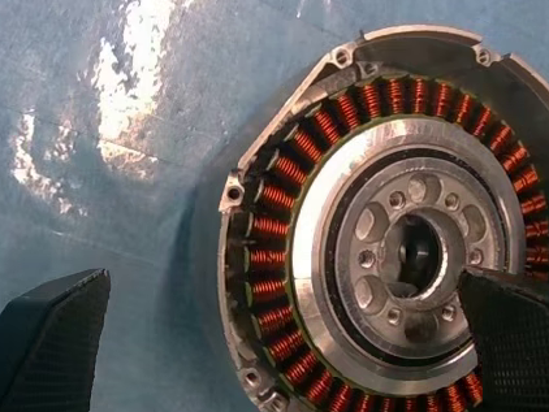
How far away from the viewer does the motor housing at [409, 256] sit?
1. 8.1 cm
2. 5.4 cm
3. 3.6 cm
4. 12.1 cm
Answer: 4. 12.1 cm
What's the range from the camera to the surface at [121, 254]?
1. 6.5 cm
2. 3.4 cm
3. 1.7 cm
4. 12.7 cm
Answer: 4. 12.7 cm
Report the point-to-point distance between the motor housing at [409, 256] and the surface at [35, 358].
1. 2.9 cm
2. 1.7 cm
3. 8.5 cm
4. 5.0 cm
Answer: 3. 8.5 cm
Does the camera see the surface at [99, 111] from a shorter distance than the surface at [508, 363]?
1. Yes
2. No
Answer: 2. No
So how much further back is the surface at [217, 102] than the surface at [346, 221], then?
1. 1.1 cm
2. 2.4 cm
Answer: 2. 2.4 cm
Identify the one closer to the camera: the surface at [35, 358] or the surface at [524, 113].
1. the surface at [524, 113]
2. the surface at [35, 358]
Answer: 2. the surface at [35, 358]
